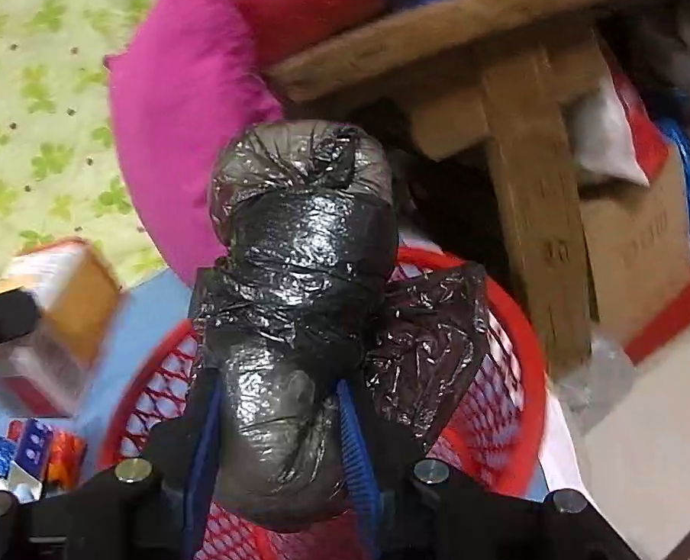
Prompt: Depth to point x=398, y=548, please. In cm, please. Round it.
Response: About 7 cm

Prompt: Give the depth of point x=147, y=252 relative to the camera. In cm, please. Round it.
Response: About 100 cm

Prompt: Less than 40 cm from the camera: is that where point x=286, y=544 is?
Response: Yes

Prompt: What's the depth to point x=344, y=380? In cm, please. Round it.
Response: About 12 cm

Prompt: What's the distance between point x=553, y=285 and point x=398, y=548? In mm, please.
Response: About 574 mm

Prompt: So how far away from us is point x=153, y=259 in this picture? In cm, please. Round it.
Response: About 99 cm

